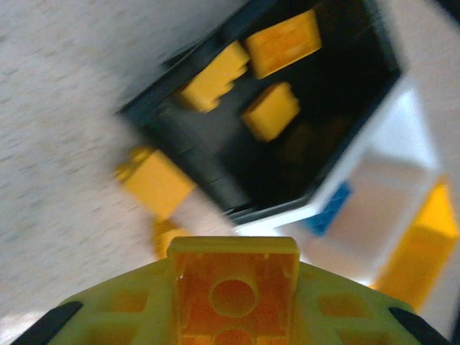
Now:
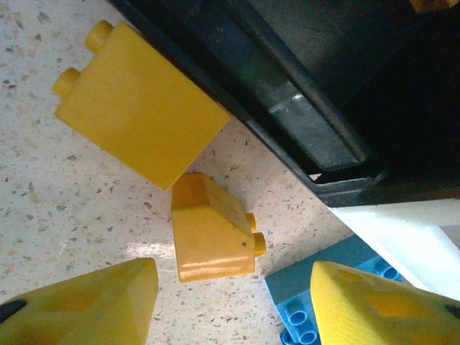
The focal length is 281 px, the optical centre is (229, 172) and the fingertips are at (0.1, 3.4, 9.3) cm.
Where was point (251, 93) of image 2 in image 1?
[206, 177]
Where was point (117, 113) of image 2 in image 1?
[148, 190]
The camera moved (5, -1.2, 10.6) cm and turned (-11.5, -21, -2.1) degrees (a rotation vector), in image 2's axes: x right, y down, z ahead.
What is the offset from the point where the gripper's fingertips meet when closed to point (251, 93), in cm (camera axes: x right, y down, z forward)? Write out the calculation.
In image 1: (206, 177)
Lens distortion: small
With the camera's turn undone = (206, 177) rotated by (11.5, 21, 2.1) degrees = (313, 120)
Shift in x = 313 - 251 = 62 px
Pixels from centre = 313 - 229 = 84 px
Depth = (focal length * move right - pixels from centre * move ahead) / shift = (281 * 5 - 84 * 10.6) / 62 = (1405 - 890.4) / 62 = 514.6 / 62 = 8.3 cm
Right of the camera = (x - centre x) * depth / focal length = (251 - 229) * 8.3 / 281 = 0.6 cm
Down from the camera = (y - centre y) * depth / focal length = (93 - 172) * 8.3 / 281 = -2.3 cm
Offset = (right, down, depth) - fingertips = (0.6, -2.3, 8.3) - (0.1, 3.4, 9.3) = (0.5, -5.7, -1.0) cm
Between the fingers? no
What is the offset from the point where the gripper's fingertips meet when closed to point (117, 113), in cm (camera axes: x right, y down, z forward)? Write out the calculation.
In image 1: (148, 190)
Lens distortion: small
With the camera's turn undone = (148, 190) rotated by (11.5, 21, 2.1) degrees = (254, 132)
Shift in x = 254 - 117 = 137 px
Pixels from centre = 254 - 229 = 25 px
Depth = (focal length * move right - pixels from centre * move ahead) / shift = (281 * 5 - 25 * 10.6) / 137 = (1405 - 265) / 137 = 1140 / 137 = 8.3 cm
Right of the camera = (x - centre x) * depth / focal length = (117 - 229) * 8.3 / 281 = -3.3 cm
Down from the camera = (y - centre y) * depth / focal length = (113 - 172) * 8.3 / 281 = -1.7 cm
Offset = (right, down, depth) - fingertips = (-3.3, -1.7, 8.3) - (0.1, 3.4, 9.3) = (-3.4, -5.1, -1.0) cm
Between the fingers? no
